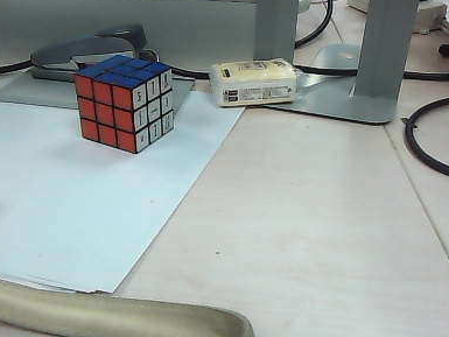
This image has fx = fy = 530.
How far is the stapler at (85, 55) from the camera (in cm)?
57.5
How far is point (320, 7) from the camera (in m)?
0.80
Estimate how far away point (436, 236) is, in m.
0.35
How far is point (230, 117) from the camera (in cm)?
49.6
